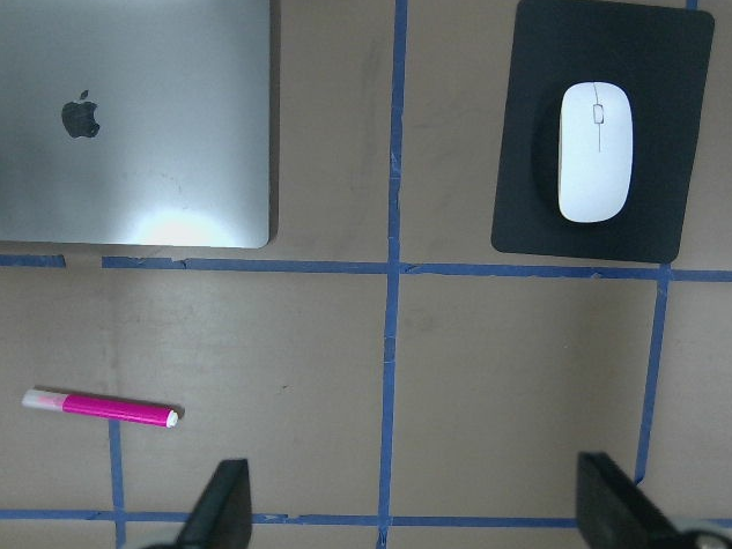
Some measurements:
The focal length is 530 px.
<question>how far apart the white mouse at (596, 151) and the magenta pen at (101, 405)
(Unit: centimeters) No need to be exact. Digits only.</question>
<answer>47</answer>
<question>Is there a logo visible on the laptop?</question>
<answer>Yes, a logo is visible on the laptop.</answer>
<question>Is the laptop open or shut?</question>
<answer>Shut</answer>
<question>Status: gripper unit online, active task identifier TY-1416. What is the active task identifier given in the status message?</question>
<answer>The active task identifier is TY-1416.</answer>
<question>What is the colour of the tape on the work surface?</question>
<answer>Blue</answer>
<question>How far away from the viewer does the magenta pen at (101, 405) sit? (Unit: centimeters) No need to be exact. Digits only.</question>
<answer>48</answer>
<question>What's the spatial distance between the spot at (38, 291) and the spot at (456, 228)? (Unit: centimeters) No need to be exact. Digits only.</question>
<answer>37</answer>
